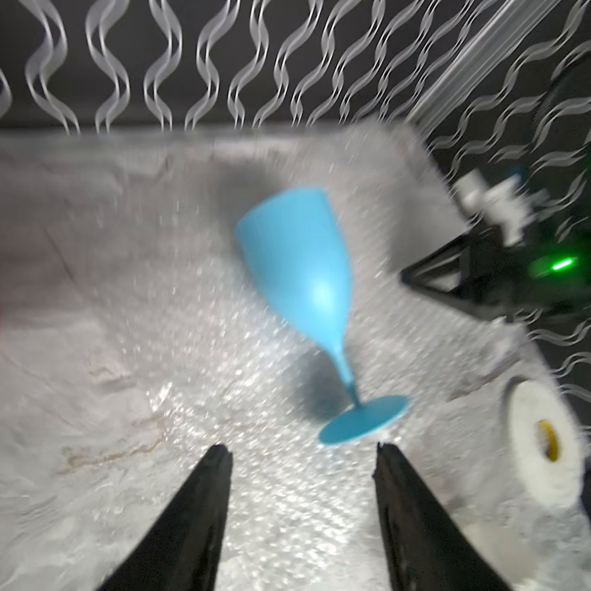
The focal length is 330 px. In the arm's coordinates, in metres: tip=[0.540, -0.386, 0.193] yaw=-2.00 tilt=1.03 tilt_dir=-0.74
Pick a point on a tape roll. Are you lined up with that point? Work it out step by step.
Tape roll: pixel (541, 427)
Going straight down, the gripper lands at: (196, 470)
Error right in the image ≈ 0.396 m
Error up in the image ≈ 0.039 m
Image right, in the arm's axes = (cos(yaw), sin(yaw)) = (cos(-2.00), sin(-2.00)) = (-0.416, -0.909)
Image up, in the arm's axes = (-sin(yaw), cos(yaw)) = (0.909, -0.416)
Move = error right × image right + error up × image up = 0.396 × (-0.416, -0.909) + 0.039 × (0.909, -0.416) = (-0.129, -0.376) m
New position = tip + move = (0.540, -0.386) + (-0.129, -0.376) = (0.411, -0.762) m
Distance to move = √((-0.129)² + (-0.376)²) = 0.398 m
Lined up (within 0.02 m)? 0.398 ≥ 0.02, so no
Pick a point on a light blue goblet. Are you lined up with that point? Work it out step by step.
Light blue goblet: pixel (288, 232)
Going straight down, the gripper lands at: (196, 470)
Error right in the image ≈ 0.028 m
Error up in the image ≈ 0.141 m
Image right, in the arm's axes = (cos(yaw), sin(yaw)) = (cos(-2.00), sin(-2.00)) = (-0.416, -0.909)
Image up, in the arm's axes = (-sin(yaw), cos(yaw)) = (0.909, -0.416)
Move = error right × image right + error up × image up = 0.028 × (-0.416, -0.909) + 0.141 × (0.909, -0.416) = (0.117, -0.084) m
New position = tip + move = (0.540, -0.386) + (0.117, -0.084) = (0.657, -0.470) m
Distance to move = √(0.117² + (-0.084)²) = 0.144 m
Lined up (within 0.02 m)? 0.144 ≥ 0.02, so no
